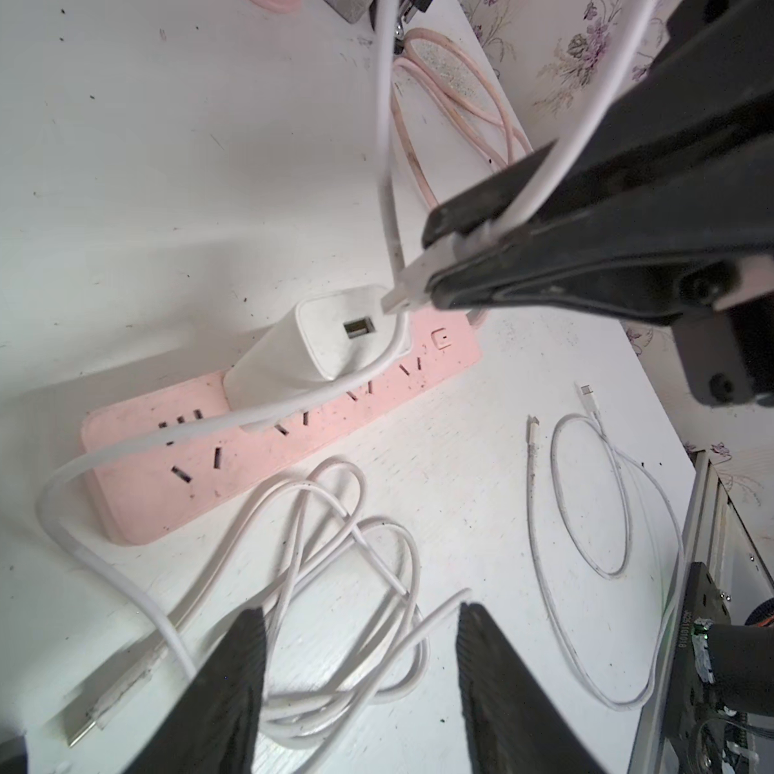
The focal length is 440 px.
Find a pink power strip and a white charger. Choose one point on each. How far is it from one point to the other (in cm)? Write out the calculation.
Pink power strip: pixel (164, 485), depth ≈ 14.5 cm
White charger: pixel (337, 329), depth ≈ 13.4 cm
Difference across the image ≈ 7.5 cm
Depth difference = 14.5 − 13.4 = 1.1 cm
Distance = √(difference across the image² + depth difference²) = √(7.5² + 1.1²) = 7.6 cm
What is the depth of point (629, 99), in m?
0.078
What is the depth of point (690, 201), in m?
0.074
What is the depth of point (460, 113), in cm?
45.4
